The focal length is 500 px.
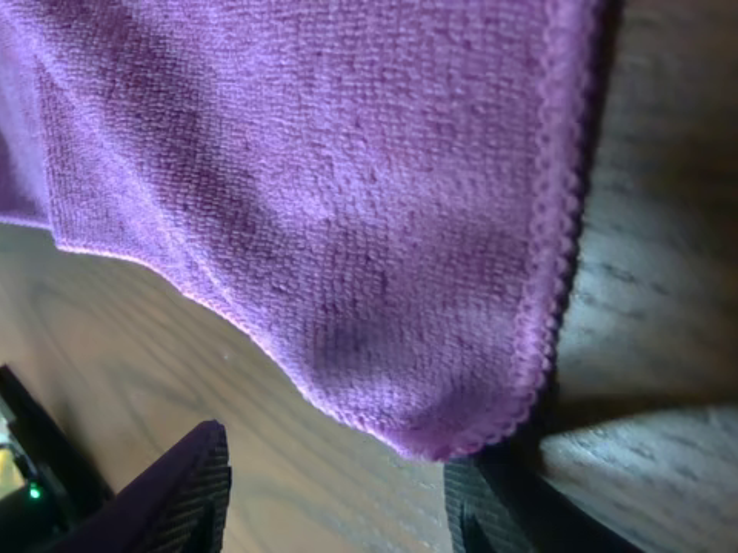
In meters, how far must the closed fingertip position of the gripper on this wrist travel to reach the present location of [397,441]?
0.013

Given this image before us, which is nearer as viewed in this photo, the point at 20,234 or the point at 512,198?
the point at 512,198

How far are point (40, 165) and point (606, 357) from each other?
195mm

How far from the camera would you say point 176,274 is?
0.457ft

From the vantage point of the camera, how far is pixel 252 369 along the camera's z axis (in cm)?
14.0

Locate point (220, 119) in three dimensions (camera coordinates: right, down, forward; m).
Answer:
(-0.029, -0.031, 0.096)

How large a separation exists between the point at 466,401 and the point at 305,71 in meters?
0.061

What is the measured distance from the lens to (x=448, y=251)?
78 millimetres

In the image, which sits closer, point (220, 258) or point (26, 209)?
point (220, 258)

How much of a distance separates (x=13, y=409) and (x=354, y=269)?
52.0cm

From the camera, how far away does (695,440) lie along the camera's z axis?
6.7 centimetres

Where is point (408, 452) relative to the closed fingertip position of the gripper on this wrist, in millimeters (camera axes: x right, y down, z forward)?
(15, 0, 3)

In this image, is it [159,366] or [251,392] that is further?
[159,366]

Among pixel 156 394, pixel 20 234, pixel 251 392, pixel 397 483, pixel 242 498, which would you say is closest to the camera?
pixel 397 483

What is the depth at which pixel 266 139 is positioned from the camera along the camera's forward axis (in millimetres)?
89

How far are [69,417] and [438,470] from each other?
14.15 inches

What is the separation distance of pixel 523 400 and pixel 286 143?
5.8 cm

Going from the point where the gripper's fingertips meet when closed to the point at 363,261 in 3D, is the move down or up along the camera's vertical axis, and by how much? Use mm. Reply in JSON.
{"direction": "up", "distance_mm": 37}

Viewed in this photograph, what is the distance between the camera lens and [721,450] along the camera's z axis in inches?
2.58

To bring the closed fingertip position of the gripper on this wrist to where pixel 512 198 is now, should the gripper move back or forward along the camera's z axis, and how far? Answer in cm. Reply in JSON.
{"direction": "back", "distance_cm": 2.7}

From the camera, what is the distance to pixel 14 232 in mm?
267

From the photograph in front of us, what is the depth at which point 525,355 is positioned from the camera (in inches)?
3.04

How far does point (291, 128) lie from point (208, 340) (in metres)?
0.089

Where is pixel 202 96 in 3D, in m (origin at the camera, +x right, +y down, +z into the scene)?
(-0.033, -0.036, 0.097)

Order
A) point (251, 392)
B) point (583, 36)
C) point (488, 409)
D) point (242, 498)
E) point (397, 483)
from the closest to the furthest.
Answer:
point (583, 36), point (488, 409), point (397, 483), point (251, 392), point (242, 498)

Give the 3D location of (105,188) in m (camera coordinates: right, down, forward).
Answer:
(-0.082, -0.027, 0.149)

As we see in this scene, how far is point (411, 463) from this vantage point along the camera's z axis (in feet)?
0.356
